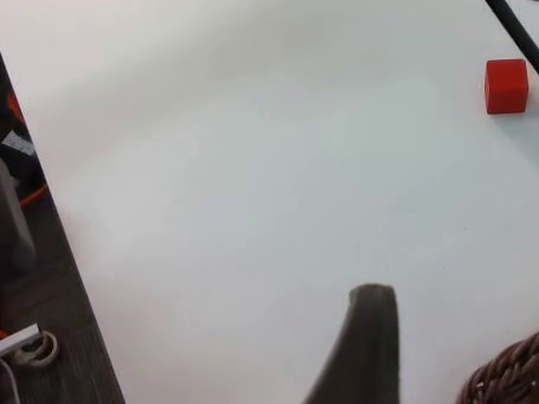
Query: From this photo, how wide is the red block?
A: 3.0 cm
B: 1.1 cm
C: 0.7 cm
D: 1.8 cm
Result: A: 3.0 cm
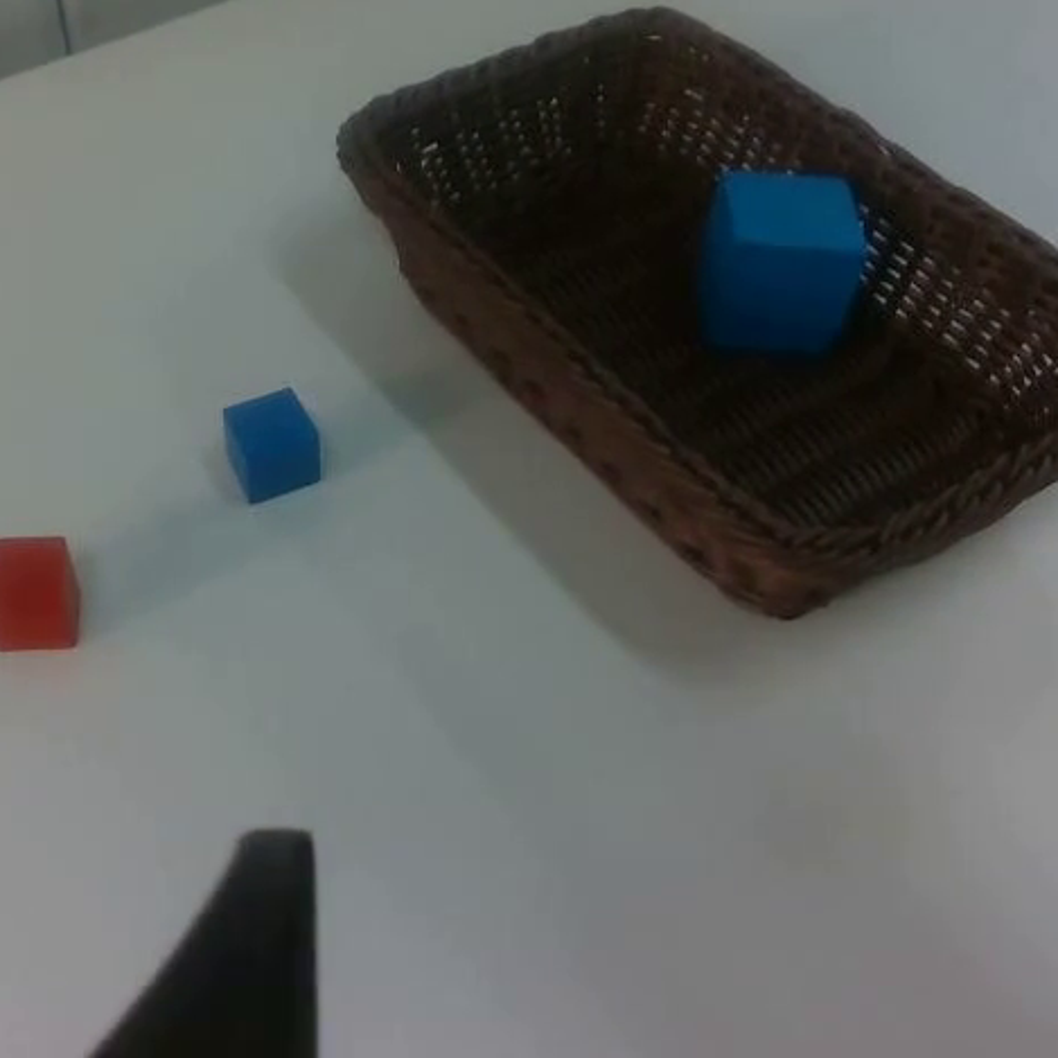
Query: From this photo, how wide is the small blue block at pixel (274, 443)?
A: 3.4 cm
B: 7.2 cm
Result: A: 3.4 cm
